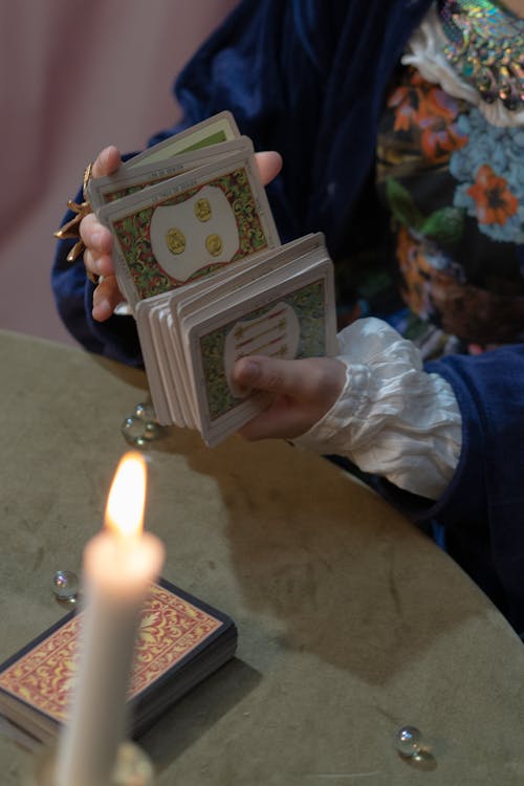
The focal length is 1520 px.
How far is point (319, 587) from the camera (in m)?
0.549
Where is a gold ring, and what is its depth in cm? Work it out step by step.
Pixel: (74, 221)
Edges: (68, 261), (91, 161)
Size in the image = sqrt((91 - 68)**2 + (261 - 161)**2) = 103 px
Real size ~ 4.1 cm
Distance from the camera = focal length * real size / size in the image = 1520 * 4.1 / 103 = 60.5 cm
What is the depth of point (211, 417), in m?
0.571
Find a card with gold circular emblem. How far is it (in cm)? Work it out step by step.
Pixel: (190, 225)
Edges: (114, 263), (263, 188)
Size in the image = sqrt((263 - 114)**2 + (263 - 188)**2) = 167 px
Real size ~ 6.6 cm
Distance from the camera = focal length * real size / size in the image = 1520 * 6.6 / 167 = 60.1 cm
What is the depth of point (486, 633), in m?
0.537
